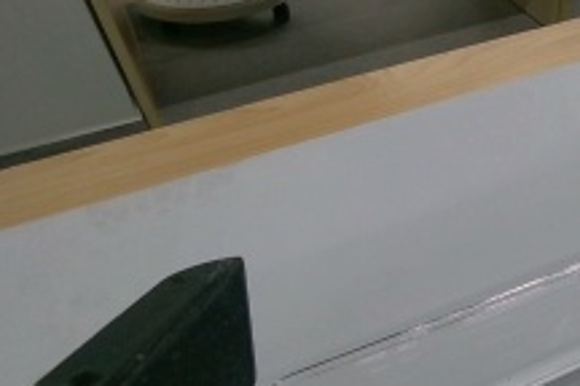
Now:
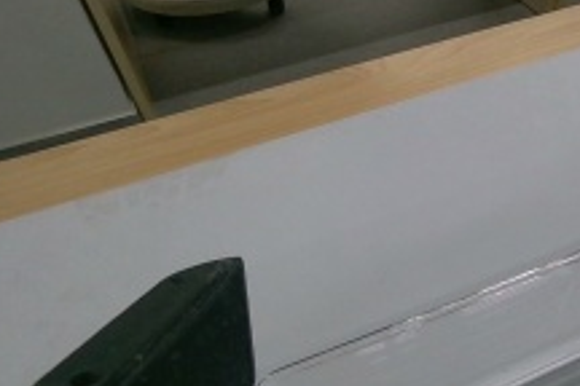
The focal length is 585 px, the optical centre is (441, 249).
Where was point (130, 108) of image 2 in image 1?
[136, 114]
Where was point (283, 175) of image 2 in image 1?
[290, 183]
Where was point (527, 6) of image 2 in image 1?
[531, 17]
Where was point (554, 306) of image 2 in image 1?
[558, 315]
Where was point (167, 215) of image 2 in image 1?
[176, 222]
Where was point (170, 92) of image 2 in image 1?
[176, 98]
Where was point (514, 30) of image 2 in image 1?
[518, 42]
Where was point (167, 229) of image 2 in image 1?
[176, 235]
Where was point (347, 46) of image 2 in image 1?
[352, 55]
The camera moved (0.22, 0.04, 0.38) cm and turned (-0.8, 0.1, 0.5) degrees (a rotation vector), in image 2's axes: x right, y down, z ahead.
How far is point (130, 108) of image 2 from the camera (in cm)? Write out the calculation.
Match in image 1: (136, 114)
Lens distortion: small
With the camera's turn undone = (136, 114) rotated by (0.8, -0.1, -0.5) degrees = (132, 108)
Shift in x = 132 - 130 = 2 px, too small to triangulate
Depth by eye ≈ 132.7 cm
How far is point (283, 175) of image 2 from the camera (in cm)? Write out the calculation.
Match in image 1: (290, 183)
Lens distortion: small
With the camera's turn undone = (290, 183) rotated by (0.8, -0.1, -0.5) degrees = (288, 176)
Shift in x = 288 - 283 = 5 px, too small to triangulate
Depth by eye ≈ 36.1 cm
